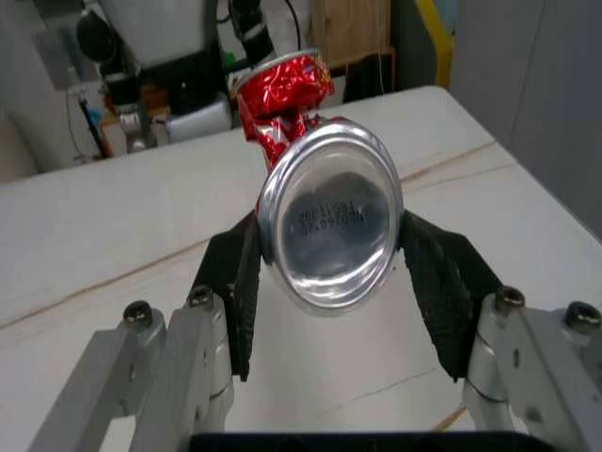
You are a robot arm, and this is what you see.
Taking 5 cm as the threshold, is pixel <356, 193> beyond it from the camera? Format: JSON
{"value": true}
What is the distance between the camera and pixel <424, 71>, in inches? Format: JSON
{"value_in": 60}
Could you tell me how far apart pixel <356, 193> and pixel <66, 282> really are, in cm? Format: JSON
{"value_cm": 35}
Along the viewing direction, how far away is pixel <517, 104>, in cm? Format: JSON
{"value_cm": 96}
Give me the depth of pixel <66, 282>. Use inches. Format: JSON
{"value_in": 13}
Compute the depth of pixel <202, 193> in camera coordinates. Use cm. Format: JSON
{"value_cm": 40}
